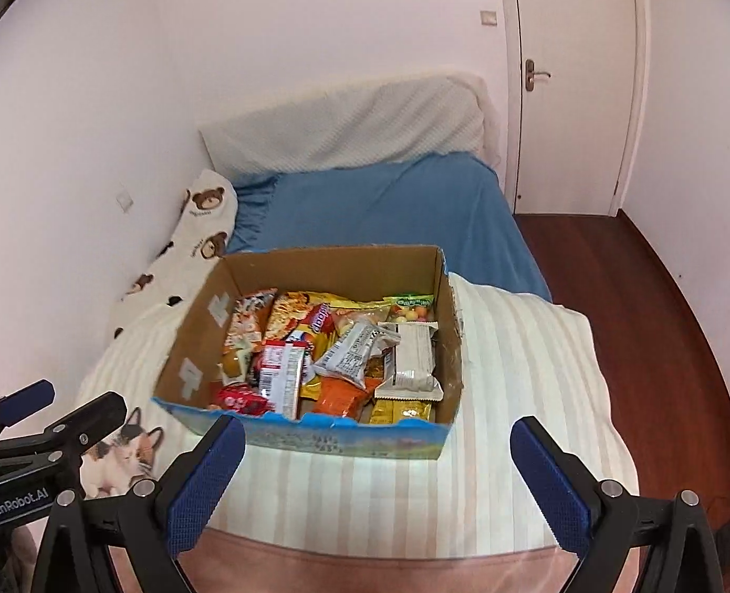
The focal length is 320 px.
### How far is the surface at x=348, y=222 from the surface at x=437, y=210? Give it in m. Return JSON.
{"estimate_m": 0.359}

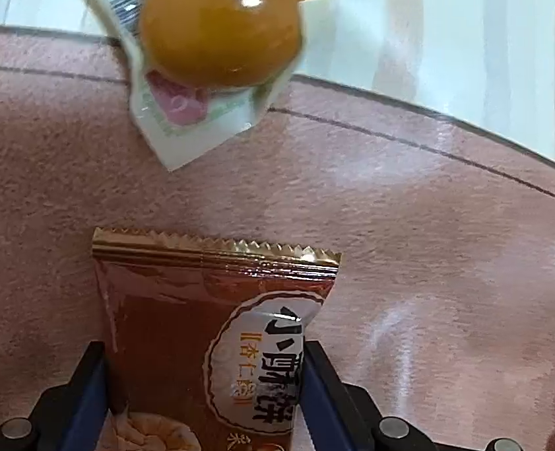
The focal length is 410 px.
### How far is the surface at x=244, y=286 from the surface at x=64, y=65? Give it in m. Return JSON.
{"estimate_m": 0.073}

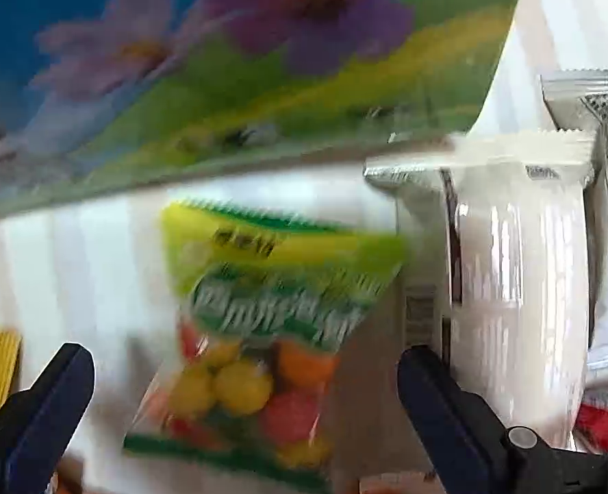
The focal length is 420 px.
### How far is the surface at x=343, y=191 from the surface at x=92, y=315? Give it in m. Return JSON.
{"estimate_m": 0.112}

